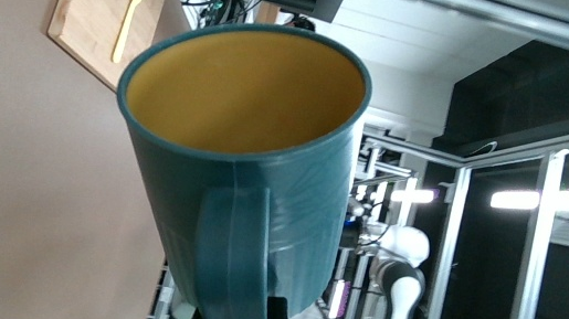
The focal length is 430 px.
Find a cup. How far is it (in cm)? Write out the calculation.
Position in the image: (244, 113)
Edge pixels: (224, 27), (310, 303)
Apparent size = √((310 - 224)² + (303 - 27)²) = 289 px
Physical size ≈ 10.1 cm
Distance = focal length × physical size / apparent size = 430 × 10.1 / 289 = 15.0 cm
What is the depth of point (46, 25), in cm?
51.9
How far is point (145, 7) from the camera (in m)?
0.778
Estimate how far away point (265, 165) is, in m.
0.103
